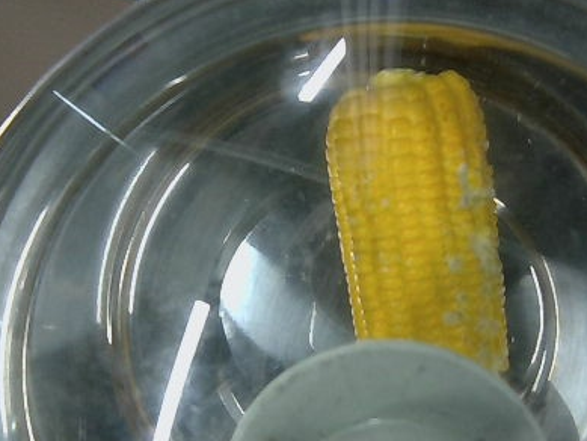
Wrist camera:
Range to point <515, 144> (mm)? A rough figure will do.

235

Say the depth of point <3, 408>. (Unit: mm) A rough figure will do.

189

If you measured straight from point <515, 144> to point <29, 260> with a ruler, what would you get (mm)? A rough figure will do.

156

Give the depth of point <82, 23> relative to the camera. (Unit: mm) A rough figure will do.

304

Point <506, 414> and point <408, 225>: which of them is farther from the lens?

point <408, 225>

What's the z-distance of point <33, 236> from the camera (mm)? A rough figure will do.

186

Tell me the distance from the viewpoint to point <29, 260>. (Unit: mm) A rough figure will do.

187

